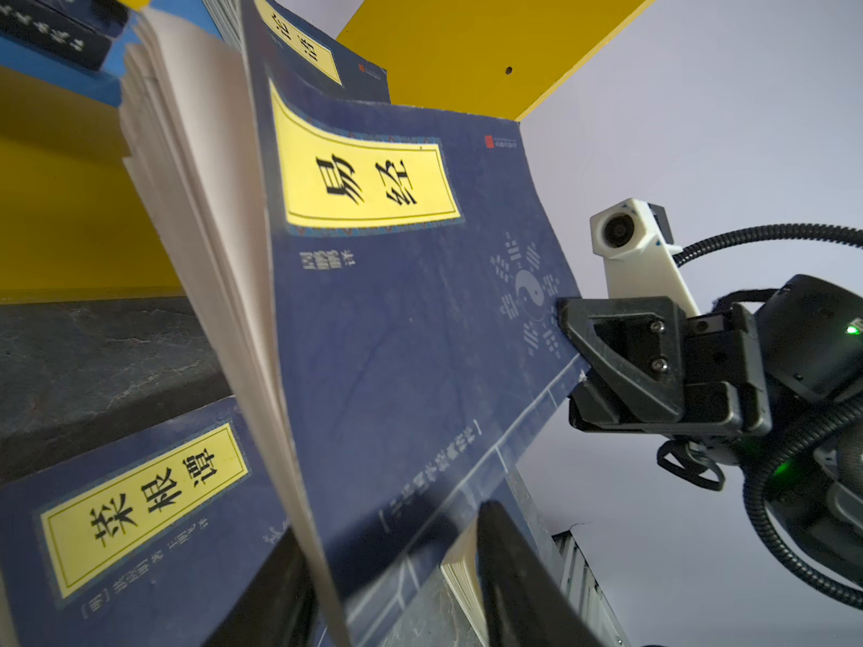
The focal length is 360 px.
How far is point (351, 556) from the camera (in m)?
0.08
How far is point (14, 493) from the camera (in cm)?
13.2
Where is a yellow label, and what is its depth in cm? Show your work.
Location: (95, 527)
Edges: (121, 473), (160, 531)
Apparent size = √((160 − 121)² + (531 − 473)²) = 70 px
Actual size ≈ 3.0 cm
Distance = focal length × actual size / apparent size = 360 × 3.0 / 70 = 15.4 cm
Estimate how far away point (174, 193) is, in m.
0.08
